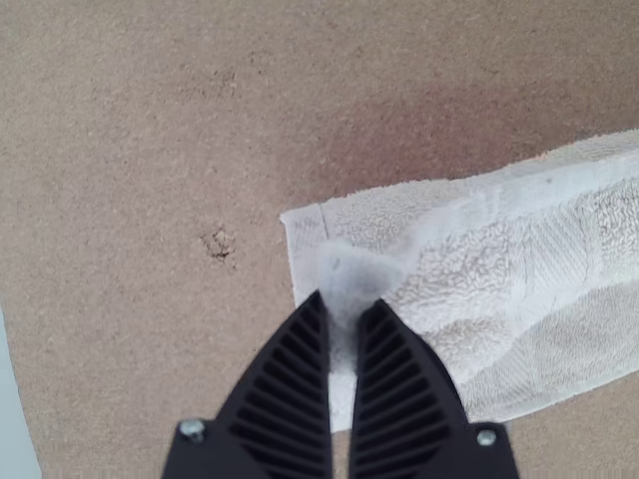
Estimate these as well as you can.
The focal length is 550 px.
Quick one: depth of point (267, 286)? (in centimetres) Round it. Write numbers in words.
Twenty-three centimetres
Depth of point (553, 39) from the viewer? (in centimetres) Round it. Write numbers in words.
Twenty-three centimetres
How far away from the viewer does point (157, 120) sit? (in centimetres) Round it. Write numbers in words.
Twenty-two centimetres
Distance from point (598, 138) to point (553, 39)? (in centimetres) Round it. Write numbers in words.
Five centimetres
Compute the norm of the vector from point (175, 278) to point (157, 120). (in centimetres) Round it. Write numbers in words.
Seven centimetres
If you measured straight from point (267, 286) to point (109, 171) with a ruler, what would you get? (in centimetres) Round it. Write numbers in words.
Nine centimetres
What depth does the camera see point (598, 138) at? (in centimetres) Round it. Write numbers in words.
Twenty-three centimetres
